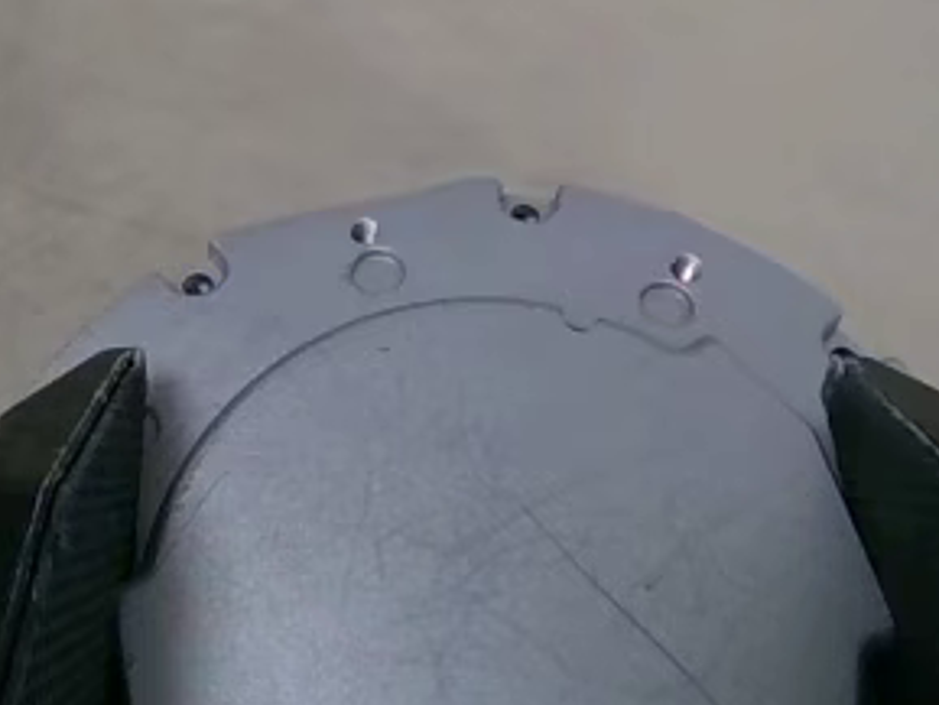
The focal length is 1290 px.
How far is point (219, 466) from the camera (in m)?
0.096
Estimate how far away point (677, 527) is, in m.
0.091
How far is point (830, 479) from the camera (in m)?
0.095
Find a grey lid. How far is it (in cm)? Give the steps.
Pixel: (505, 615)
Opposite edges: (127, 651), (849, 535)
Apparent size = √((849 − 127)² + (651 − 535)²) = 731 px
Physical size ≈ 5.2 cm
Depth = focal length × physical size ÷ apparent size = 1290 × 5.2 ÷ 731 = 9.2 cm
